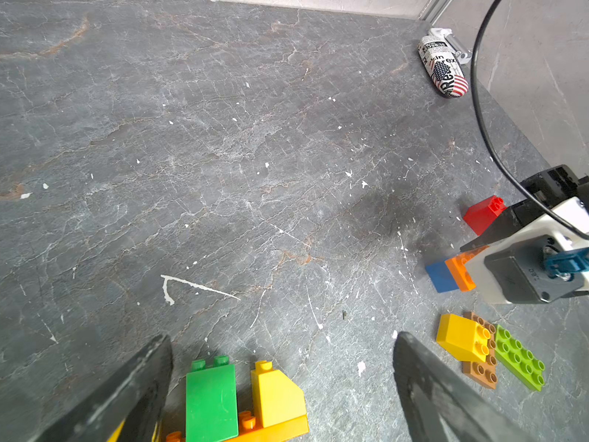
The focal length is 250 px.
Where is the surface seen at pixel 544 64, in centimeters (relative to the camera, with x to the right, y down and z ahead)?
(53.7, -31.5, 54.7)

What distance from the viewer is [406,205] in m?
0.340

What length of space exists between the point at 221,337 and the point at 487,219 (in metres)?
0.365

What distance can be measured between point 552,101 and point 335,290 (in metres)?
0.673

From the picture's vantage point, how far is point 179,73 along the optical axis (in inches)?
11.40

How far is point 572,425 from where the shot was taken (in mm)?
299

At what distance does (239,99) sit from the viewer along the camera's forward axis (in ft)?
1.010

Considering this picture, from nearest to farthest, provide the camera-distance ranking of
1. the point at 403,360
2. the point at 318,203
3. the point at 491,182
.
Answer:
the point at 403,360 → the point at 318,203 → the point at 491,182

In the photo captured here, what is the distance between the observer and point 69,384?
0.159 meters

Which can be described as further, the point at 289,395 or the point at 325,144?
the point at 325,144

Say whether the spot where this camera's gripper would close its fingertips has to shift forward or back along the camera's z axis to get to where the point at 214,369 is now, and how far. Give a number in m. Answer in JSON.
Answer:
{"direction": "forward", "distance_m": 0.069}

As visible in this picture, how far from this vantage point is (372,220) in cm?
30.8

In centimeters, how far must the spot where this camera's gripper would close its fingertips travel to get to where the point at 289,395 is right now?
10.4

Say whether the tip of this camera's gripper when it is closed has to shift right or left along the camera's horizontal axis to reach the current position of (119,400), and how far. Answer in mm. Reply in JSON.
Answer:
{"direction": "left", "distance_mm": 42}

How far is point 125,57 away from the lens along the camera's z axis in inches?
10.66

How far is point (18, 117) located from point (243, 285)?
9.77 inches

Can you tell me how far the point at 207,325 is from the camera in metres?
0.202

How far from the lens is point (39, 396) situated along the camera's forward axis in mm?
152

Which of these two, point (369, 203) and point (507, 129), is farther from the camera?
point (507, 129)

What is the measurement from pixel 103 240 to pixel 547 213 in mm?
340

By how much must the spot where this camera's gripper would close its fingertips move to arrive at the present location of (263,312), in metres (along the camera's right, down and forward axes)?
(-0.023, 0.029, 0.124)

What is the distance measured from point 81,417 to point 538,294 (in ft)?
0.717

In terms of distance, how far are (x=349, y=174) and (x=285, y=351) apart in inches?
8.27

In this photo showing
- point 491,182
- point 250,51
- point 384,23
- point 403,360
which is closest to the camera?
point 403,360

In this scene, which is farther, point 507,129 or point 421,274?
point 507,129

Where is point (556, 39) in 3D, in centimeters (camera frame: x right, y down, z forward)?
(53.9, -35.1, 52.5)

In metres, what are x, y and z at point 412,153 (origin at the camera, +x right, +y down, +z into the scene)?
(0.181, -0.099, 0.390)
